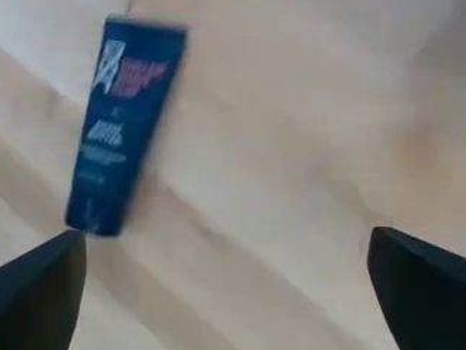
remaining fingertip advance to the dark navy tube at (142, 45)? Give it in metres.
Measured along the approach axis, the fingertips are short of the dark navy tube by 0.129 m.
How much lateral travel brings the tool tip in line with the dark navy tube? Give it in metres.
Seen from the wrist camera, the dark navy tube is offset from the fingertips by 0.034 m to the left.
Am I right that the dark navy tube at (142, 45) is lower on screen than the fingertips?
No.
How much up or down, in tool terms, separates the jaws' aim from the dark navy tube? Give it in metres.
Measured in the wrist cam image, the dark navy tube's vertical distance from the end effector's aim line is 0.036 m up.
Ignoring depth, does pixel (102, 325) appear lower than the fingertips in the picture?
Yes.
